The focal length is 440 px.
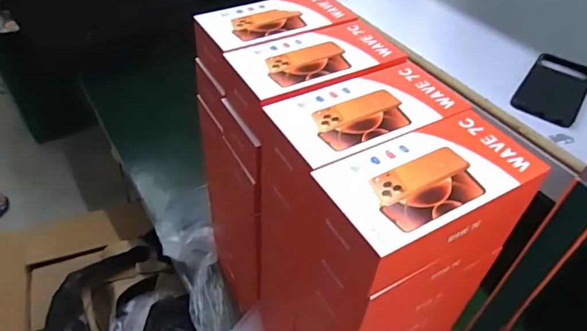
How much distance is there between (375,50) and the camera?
0.488 m

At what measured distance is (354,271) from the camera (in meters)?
0.341

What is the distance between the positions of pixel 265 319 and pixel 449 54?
0.525 metres

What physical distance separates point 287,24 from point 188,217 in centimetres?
51.7

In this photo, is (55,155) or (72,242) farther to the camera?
(55,155)

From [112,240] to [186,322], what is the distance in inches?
21.76

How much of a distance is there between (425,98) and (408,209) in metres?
0.144

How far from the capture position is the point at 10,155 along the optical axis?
2147 millimetres

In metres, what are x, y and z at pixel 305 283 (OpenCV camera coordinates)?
(0.012, 0.120, 0.452)

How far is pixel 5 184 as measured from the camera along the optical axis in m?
2.092

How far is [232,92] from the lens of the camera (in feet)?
1.586

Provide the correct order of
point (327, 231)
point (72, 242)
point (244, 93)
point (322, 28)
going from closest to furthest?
point (327, 231) < point (244, 93) < point (322, 28) < point (72, 242)

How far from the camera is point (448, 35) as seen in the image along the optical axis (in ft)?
2.519

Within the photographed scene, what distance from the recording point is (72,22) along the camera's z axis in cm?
128.5

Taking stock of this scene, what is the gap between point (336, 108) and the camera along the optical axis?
41.2cm

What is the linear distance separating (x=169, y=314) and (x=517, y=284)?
630 millimetres

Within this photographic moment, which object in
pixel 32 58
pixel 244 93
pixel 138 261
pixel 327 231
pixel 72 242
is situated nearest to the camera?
pixel 327 231

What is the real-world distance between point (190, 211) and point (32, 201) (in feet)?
4.954

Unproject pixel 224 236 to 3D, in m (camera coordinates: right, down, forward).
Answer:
(-0.124, 0.126, 0.792)

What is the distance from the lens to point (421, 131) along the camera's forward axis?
1.296 ft

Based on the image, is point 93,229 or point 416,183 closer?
point 416,183

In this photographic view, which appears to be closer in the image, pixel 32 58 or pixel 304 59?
pixel 304 59

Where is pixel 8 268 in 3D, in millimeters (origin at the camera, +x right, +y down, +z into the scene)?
(-821, 295, 1265)
